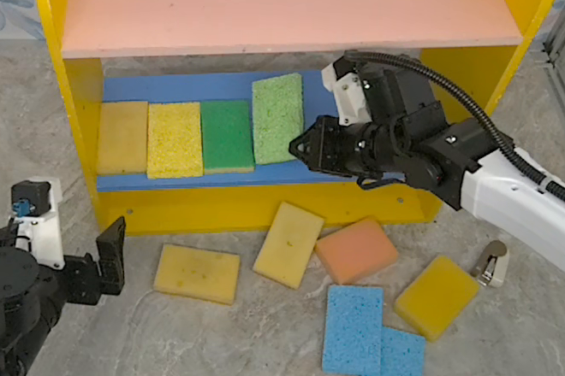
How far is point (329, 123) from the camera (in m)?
0.740
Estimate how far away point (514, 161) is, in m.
0.563
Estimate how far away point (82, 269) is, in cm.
64.8
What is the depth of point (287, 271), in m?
0.931
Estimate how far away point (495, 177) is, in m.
0.566
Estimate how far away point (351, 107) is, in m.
0.767
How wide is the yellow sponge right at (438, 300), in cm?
11.0
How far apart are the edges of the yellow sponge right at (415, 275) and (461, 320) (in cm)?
8.5
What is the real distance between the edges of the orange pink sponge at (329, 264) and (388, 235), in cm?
9.8
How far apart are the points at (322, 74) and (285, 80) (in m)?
0.070
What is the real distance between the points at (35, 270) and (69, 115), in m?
0.233
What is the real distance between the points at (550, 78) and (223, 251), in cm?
72.9
